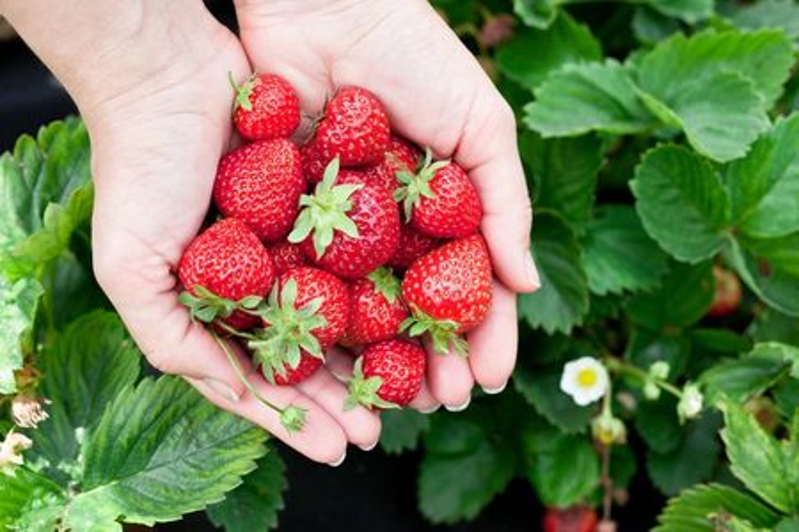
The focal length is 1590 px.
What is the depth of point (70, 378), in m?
0.653
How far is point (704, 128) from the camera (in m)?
0.715
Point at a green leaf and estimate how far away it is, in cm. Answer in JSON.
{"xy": [162, 456], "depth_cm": 62.0}
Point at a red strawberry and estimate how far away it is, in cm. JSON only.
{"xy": [347, 224], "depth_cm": 60.8}
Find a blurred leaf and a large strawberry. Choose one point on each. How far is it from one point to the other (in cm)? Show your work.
Blurred leaf: pixel (556, 279), depth: about 72.1 cm
Large strawberry: pixel (450, 291), depth: about 60.9 cm
Gap across the image: about 5.2 cm
Depth gap = 72.1 - 60.9 = 11.2 cm
Straight-line distance = sqrt(gap across the image^2 + depth gap^2) = sqrt(5.2^2 + 11.2^2) = 12.3 cm
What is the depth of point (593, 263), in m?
0.747
